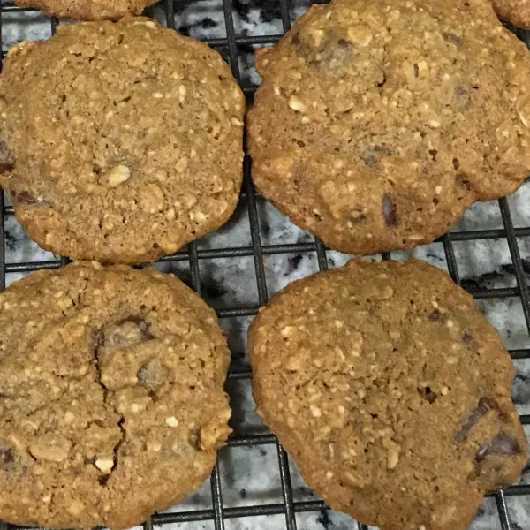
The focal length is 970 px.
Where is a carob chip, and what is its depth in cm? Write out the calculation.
Pixel: (499, 447)
Edges: (475, 454), (518, 442)
Size in the image = √((518 − 475)² + (454 − 442)²) = 45 px
True size ≈ 1.2 cm
Distance from the camera = focal length × true size ÷ size in the image = 970 × 1.2 ÷ 45 = 25.9 cm
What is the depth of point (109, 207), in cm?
27.5
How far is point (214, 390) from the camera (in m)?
0.27
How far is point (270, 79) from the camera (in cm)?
29.1
